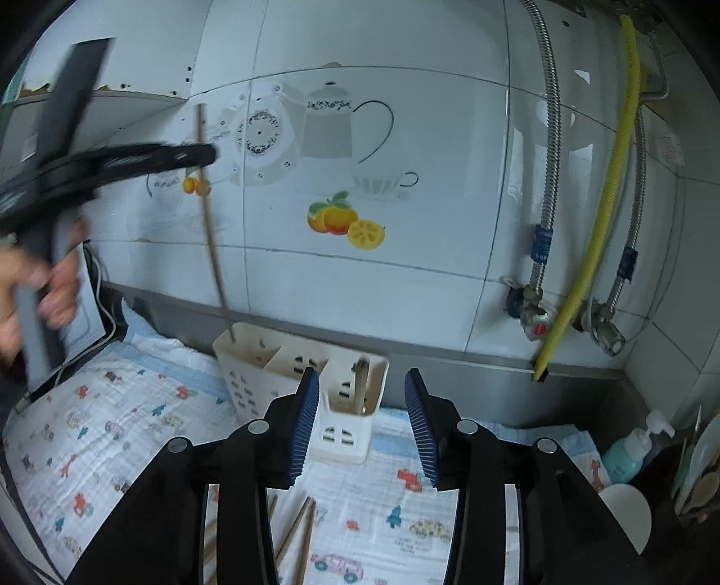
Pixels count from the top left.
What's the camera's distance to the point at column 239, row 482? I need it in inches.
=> 2.1 in
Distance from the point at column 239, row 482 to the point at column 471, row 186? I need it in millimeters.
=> 331 mm
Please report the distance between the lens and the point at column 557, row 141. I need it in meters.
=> 0.195 m
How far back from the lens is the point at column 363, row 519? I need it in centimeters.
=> 24.5 cm
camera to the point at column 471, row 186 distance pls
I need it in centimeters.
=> 28.0 cm
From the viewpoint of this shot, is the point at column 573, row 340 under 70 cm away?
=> Yep
